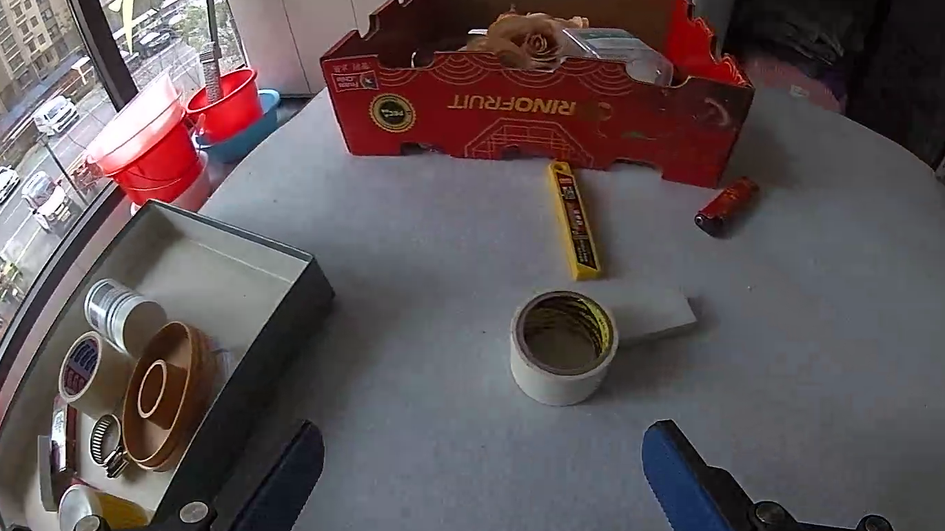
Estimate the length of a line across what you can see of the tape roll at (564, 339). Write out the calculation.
Real size ≈ 5.2 cm
Edge pixels: (564, 290), (564, 405)
Apparent size = 405 - 290 = 115 px
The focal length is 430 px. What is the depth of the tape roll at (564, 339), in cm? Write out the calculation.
Depth = focal length · real size / apparent size = 430 · 5.2 / 115 = 19.4 cm
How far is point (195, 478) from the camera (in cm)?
15.5
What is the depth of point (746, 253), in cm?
23.8
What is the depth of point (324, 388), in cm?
20.4
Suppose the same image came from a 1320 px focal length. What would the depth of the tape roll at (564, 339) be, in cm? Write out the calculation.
Depth = focal length · real size / apparent size = 1320 · 5.2 / 115 = 59.7 cm
